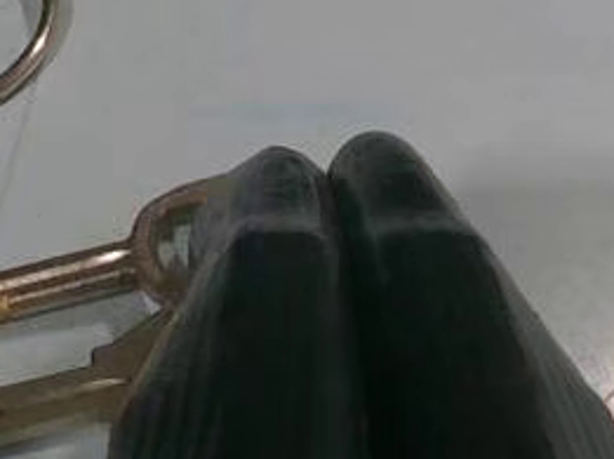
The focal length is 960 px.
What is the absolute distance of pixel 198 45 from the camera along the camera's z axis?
13.8cm

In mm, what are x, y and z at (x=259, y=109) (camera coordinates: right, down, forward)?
(-7, -17, 131)

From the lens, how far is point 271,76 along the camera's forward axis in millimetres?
135

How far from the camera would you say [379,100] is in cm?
13.3

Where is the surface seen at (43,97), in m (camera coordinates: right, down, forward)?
(-0.037, -0.018, 0.132)

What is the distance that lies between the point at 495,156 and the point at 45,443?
66mm

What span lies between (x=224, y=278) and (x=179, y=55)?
71 mm

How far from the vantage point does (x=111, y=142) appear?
0.127 m

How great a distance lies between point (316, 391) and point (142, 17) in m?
0.092

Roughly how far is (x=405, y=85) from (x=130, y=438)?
0.079m

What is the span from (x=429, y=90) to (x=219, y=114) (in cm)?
2.9

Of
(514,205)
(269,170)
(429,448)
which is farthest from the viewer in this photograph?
(514,205)

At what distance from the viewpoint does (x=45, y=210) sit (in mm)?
121

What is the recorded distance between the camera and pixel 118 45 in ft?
0.452

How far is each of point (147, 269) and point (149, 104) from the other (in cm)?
3.0

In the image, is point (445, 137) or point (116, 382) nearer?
point (116, 382)

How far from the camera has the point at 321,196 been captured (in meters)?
0.089

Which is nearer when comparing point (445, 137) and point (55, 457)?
point (55, 457)

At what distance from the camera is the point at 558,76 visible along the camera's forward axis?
0.451 ft

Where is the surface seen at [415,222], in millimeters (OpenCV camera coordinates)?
(9, -1, 79)

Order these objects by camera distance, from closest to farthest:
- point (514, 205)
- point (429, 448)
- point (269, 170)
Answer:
point (429, 448)
point (269, 170)
point (514, 205)

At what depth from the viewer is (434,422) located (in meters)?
0.063
